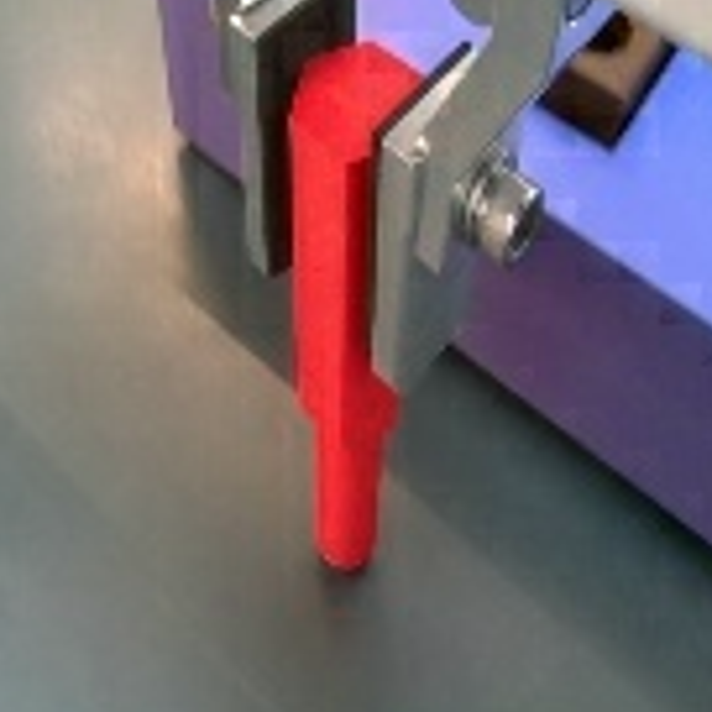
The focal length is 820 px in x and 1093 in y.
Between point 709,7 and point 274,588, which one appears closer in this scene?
point 709,7

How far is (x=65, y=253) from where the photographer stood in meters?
0.248

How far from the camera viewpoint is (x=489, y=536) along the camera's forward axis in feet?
0.694

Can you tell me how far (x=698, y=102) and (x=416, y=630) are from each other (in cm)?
12.1

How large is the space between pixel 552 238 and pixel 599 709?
8.4 cm

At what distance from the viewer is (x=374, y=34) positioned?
218mm

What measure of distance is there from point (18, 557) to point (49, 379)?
4.2 centimetres

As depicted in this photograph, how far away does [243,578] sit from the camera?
0.201 meters

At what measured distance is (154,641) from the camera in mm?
192

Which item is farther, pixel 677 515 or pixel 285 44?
pixel 677 515

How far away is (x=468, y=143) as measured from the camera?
0.113 metres

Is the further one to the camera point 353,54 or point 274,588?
point 274,588

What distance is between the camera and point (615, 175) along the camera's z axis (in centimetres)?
19.8

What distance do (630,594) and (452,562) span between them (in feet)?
0.147

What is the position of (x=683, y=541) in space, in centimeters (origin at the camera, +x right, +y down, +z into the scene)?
(8.5, 3.7, 21.4)

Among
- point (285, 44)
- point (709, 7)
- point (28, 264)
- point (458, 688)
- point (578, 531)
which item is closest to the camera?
point (709, 7)

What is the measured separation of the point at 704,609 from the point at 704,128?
3.51 inches

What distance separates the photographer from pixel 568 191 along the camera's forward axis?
0.639 feet

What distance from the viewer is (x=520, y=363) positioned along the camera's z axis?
22.1cm

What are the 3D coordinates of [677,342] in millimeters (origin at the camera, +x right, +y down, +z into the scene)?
(71, -2, 185)

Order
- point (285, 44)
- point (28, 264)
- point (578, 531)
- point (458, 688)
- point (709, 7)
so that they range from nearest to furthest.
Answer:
point (709, 7) → point (285, 44) → point (458, 688) → point (578, 531) → point (28, 264)

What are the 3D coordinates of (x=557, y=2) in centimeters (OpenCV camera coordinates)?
(2.4, -3.1, 10.1)

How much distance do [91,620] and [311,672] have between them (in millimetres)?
55
